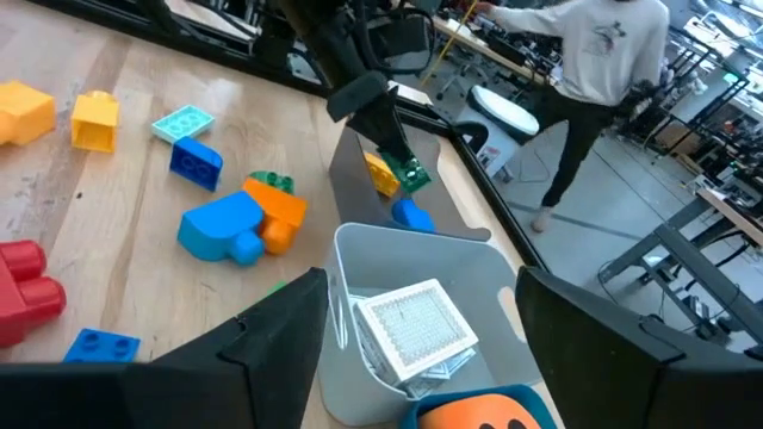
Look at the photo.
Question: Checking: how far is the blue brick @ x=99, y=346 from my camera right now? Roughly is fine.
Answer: 224 millimetres

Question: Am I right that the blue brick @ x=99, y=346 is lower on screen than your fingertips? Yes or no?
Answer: yes

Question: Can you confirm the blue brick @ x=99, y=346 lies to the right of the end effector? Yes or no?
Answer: no

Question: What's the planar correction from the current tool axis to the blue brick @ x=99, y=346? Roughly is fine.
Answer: 177 millimetres to the left, 94 millimetres down

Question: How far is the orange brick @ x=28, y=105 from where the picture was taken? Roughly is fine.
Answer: 305 millimetres

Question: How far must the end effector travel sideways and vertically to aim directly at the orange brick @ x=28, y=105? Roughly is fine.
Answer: 295 millimetres to the left, 32 millimetres up

